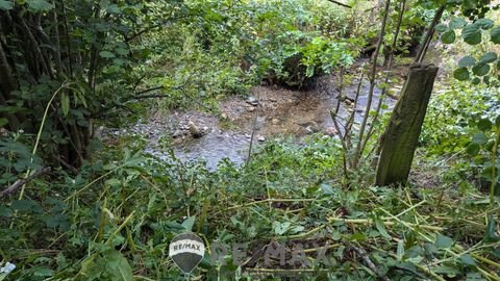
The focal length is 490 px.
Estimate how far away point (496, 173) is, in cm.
287.1
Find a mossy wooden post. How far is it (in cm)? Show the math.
Position in the image: (405, 126)
Edges: (386, 184), (425, 65)
Apparent size = √((425 − 386)² + (184 − 65)²) = 125 px
True size ≈ 95.0 cm
Depth = focal length × true size ÷ apparent size = 490 × 95.0 ÷ 125 = 372.4 cm
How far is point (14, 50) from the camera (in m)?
3.928
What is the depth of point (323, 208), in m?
3.074
